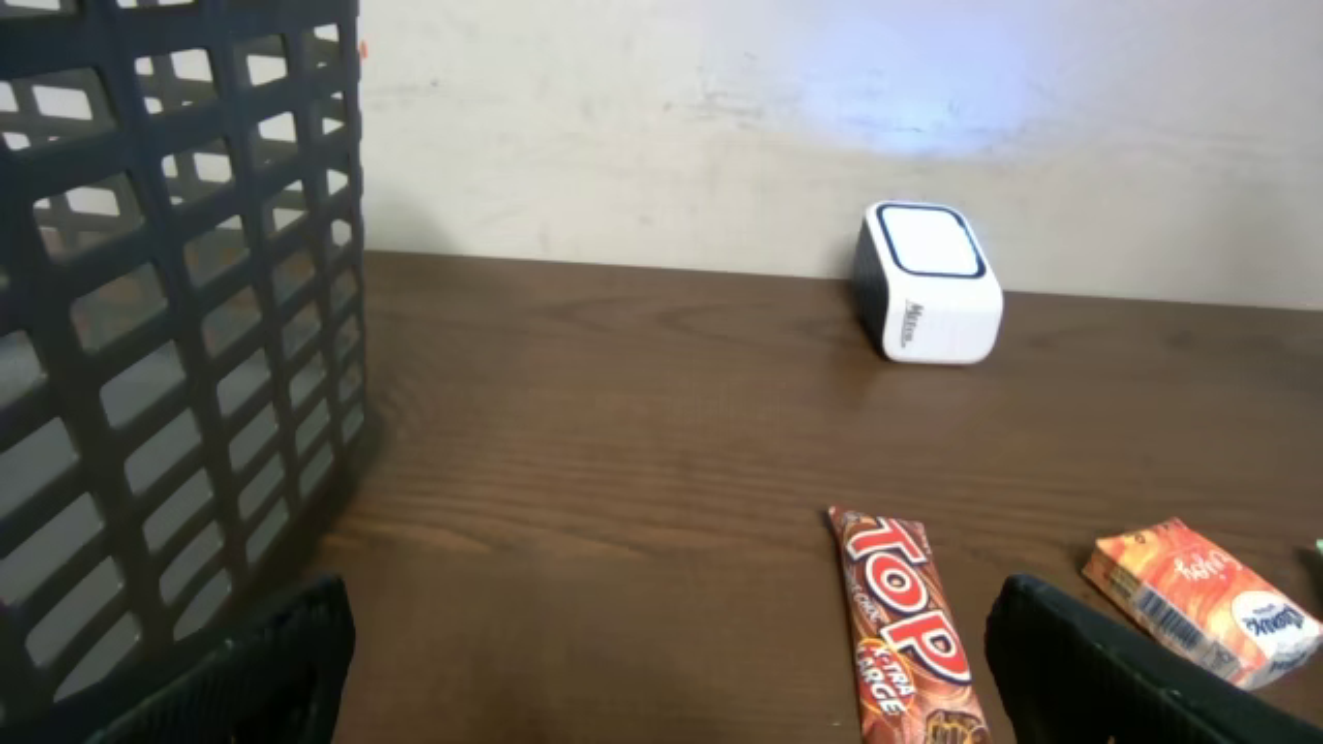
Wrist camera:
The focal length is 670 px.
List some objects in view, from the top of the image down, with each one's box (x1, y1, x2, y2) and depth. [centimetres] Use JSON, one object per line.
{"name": "dark plastic basket", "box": [0, 0, 364, 721], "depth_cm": 18.0}
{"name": "white cube device", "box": [852, 203, 1003, 364], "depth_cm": 47.7}
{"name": "brown chocolate bar wrapper", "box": [829, 506, 992, 744], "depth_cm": 26.4}
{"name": "orange juice box", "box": [1083, 519, 1323, 688], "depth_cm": 28.4}

